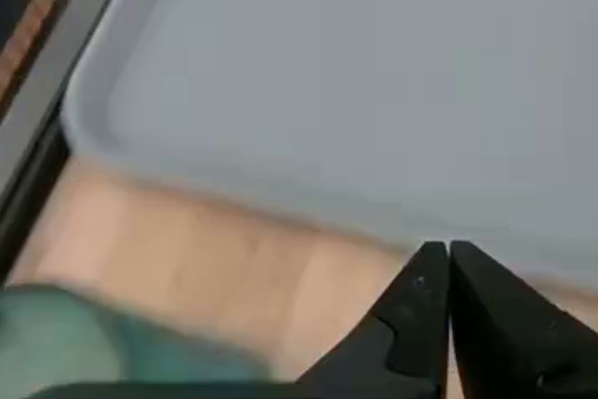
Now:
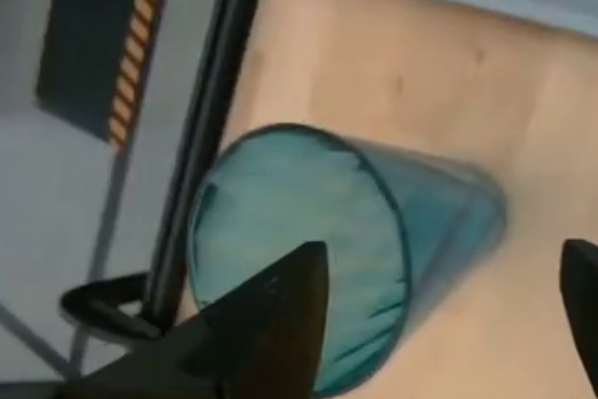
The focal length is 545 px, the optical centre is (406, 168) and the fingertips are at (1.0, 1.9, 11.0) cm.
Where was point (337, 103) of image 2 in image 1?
[118, 288]
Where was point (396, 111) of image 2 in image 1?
[174, 297]
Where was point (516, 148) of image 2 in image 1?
[285, 324]
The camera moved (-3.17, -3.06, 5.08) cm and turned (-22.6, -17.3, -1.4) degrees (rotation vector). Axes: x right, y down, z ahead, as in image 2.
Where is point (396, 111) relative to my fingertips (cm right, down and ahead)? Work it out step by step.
Match in image 1: (174, 297)
Lens distortion: small
With the camera's turn undone = (174, 297) rotated by (22.6, 17.3, 1.4) degrees = (354, 73)
Shift in x = 354 - 396 = -42 px
Pixels from centre = 354 - 406 = -52 px
Depth = (focal length · move right - pixels from centre · move ahead) / shift = (545 · (-3.17) - (-52) · 5.08) / (-42) = (-1727.65 - (-264.16)) / (-42) = -1463.49 / (-42) = 34.8 cm
Right of the camera = (x - centre x) · depth / focal length = (396 - 406) · 34.8 / 545 = -0.6 cm
Down from the camera = (y - centre y) · depth / focal length = (111 - 168) · 34.8 / 545 = -3.6 cm
From the fingertips = (right, down, depth) - fingertips = (-0.6, -3.6, 34.8) - (1.0, 1.9, 11.0) = (-1.6, -5.5, 23.8) cm
Would the fingertips close on that exact spot? no
